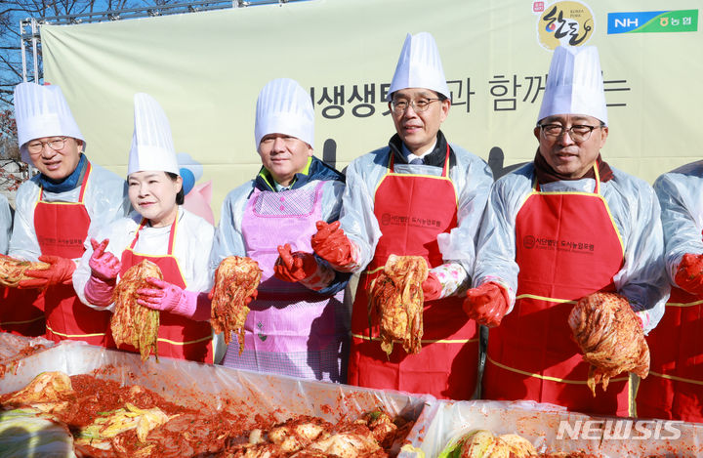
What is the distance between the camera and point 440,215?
2.49 meters

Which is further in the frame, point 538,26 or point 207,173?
point 207,173

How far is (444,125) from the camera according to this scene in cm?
429

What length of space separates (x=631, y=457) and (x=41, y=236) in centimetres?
369

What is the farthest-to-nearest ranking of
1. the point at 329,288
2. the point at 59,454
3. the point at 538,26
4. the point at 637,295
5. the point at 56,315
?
the point at 538,26
the point at 56,315
the point at 329,288
the point at 637,295
the point at 59,454

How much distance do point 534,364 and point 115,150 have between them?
4971 mm

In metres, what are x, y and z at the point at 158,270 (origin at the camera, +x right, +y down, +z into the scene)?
(-1.04, 0.23, 2.56)

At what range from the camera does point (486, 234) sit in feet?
7.76

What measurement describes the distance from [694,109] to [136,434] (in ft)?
14.7

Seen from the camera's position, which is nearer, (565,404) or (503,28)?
(565,404)

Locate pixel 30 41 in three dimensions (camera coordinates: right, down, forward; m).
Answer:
(-4.11, -2.40, 6.05)

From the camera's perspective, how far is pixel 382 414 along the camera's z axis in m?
2.06

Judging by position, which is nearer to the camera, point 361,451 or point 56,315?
point 361,451

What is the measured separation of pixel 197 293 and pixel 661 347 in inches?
95.7

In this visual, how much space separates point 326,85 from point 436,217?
2578mm

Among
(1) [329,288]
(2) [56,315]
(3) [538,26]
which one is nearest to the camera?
(1) [329,288]

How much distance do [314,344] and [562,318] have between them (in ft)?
4.30

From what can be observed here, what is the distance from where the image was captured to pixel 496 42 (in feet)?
13.4

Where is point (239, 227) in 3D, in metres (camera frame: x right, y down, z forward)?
(-0.66, -0.01, 2.79)

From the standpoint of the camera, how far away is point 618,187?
7.34 feet

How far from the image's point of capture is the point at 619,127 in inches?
155

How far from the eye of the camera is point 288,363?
267cm

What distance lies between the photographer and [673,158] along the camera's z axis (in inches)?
153
